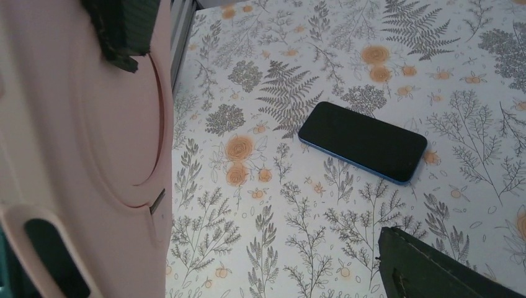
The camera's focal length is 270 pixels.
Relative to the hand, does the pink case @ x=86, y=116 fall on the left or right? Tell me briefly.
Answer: Left!
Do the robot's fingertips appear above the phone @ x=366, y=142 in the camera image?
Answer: No.
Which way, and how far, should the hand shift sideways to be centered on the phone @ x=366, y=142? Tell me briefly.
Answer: 119 mm right, roughly.
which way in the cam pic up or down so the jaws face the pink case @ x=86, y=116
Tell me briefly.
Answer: Move the hand up.
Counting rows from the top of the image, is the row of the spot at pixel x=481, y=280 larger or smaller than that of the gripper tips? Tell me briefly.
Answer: The row number is larger for the spot at pixel x=481, y=280.
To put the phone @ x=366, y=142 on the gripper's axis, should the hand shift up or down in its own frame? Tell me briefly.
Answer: Shift down.
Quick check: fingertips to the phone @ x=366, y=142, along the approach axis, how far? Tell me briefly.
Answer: Close to 237 mm.
